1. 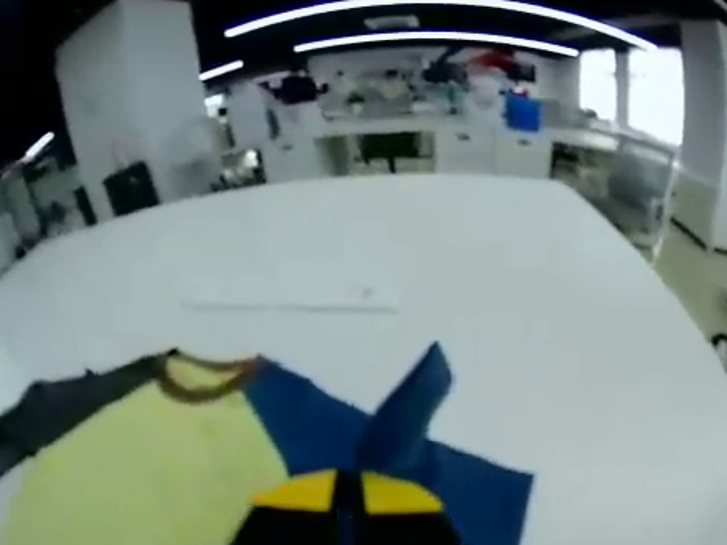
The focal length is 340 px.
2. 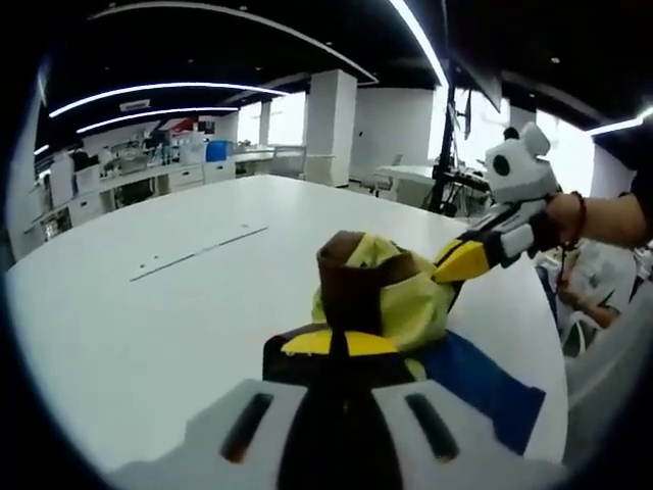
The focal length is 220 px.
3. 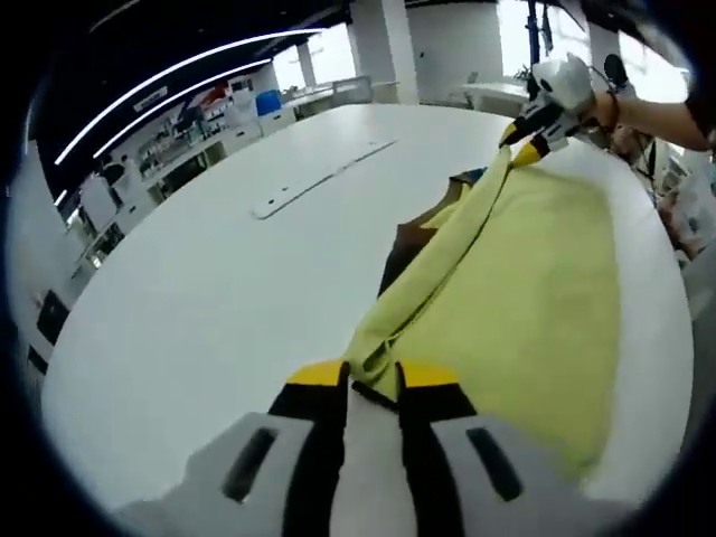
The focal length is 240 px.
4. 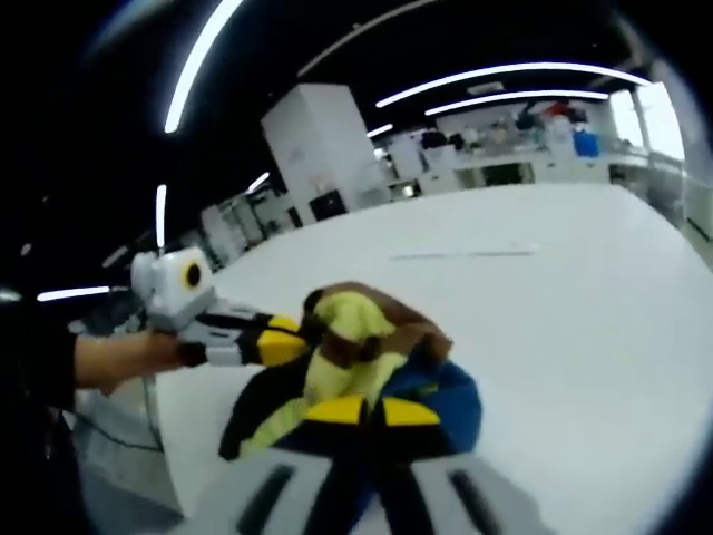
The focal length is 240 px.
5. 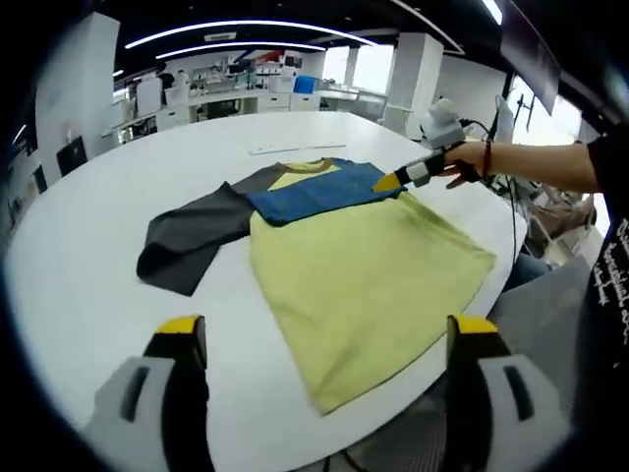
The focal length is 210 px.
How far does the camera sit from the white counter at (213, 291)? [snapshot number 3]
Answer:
I'd say 0.21 m.
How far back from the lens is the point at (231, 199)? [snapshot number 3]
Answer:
0.37 m, roughly.
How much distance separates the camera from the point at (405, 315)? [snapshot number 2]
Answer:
It's roughly 0.14 m from the lens.
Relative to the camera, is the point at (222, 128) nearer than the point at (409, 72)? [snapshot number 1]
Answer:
Yes.
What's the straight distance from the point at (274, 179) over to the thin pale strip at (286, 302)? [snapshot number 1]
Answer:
Straight line: 2.07 m.
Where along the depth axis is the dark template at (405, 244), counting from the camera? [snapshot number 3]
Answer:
Close to 0.20 m.
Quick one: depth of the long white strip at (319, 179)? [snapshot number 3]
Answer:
Maybe 0.34 m.
